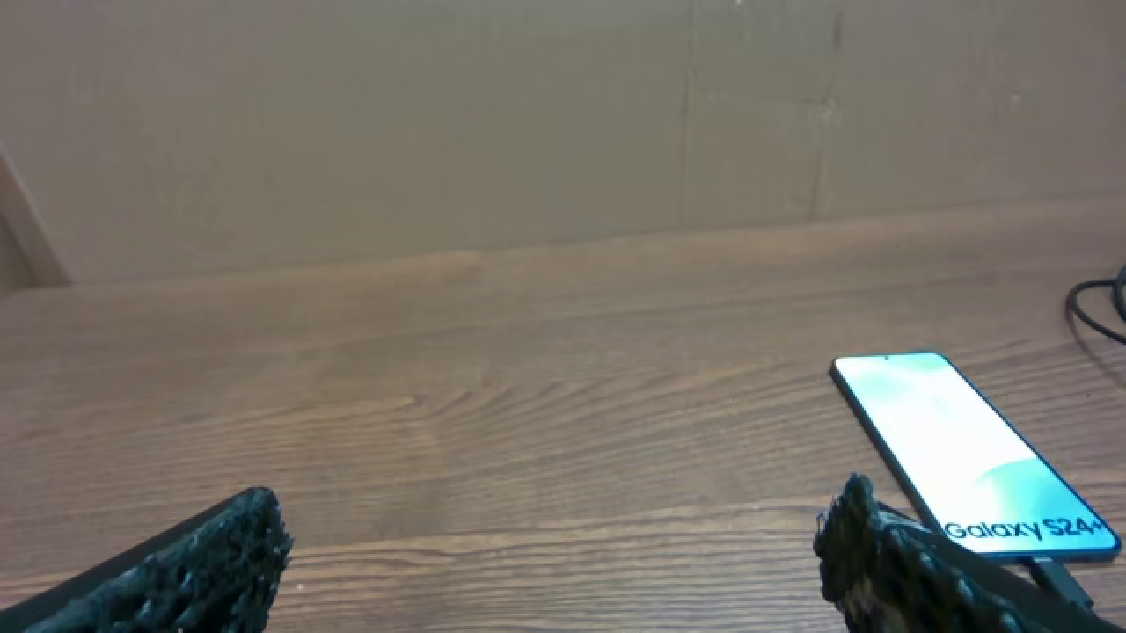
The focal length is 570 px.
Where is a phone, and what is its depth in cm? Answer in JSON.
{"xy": [991, 494], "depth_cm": 28.4}
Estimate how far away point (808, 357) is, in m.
0.409
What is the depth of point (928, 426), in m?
0.330
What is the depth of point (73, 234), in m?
0.600
